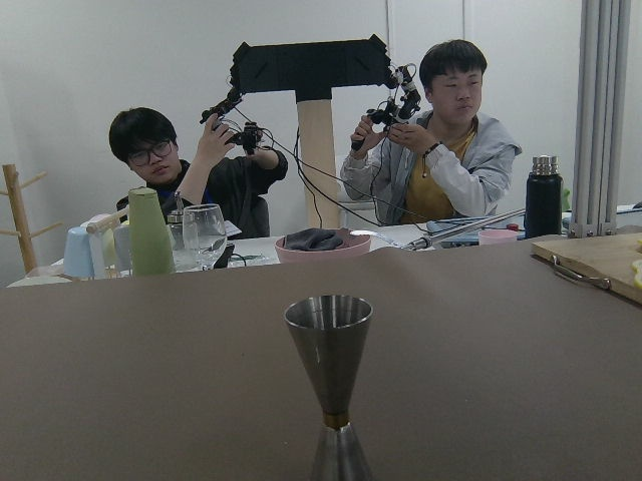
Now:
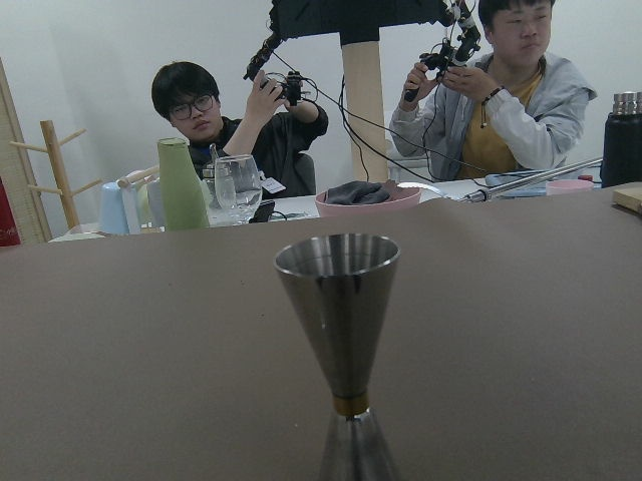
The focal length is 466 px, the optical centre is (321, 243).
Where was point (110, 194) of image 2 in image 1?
[77, 239]
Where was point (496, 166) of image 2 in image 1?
[436, 212]
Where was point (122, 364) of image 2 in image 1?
[122, 400]
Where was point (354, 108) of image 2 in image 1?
[308, 158]
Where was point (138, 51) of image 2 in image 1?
[92, 91]
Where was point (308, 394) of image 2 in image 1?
[290, 419]
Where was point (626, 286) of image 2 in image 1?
[538, 325]
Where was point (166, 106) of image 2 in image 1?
[124, 153]
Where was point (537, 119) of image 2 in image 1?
[471, 171]
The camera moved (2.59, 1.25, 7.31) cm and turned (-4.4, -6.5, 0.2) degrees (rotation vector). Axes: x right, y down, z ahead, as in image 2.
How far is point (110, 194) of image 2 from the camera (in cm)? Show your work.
Same point in image 1: (77, 239)
Lens distortion: small
Corrected for the turn = (77, 239) rotated by (4.4, 6.5, -0.2) degrees = (140, 205)
Parallax in x = 140 − 110 = 30 px
Pixels from centre = 140 − 321 = -181 px
Depth = (focal length × move right − pixels from centre × move ahead) / parallax = (466 × 2.59 − (-181) × 7.31) / 30 = (1206.94 − (-1323.11)) / 30 = 2530.05 / 30 = 84.3 cm
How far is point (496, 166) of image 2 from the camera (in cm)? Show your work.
Same point in image 1: (436, 212)
Lens distortion: small
Corrected for the turn = (436, 212) rotated by (4.4, 6.5, -0.2) degrees = (495, 173)
Parallax in y = 173 − 166 = 7 px, too small to triangulate
Depth ≈ 148.6 cm
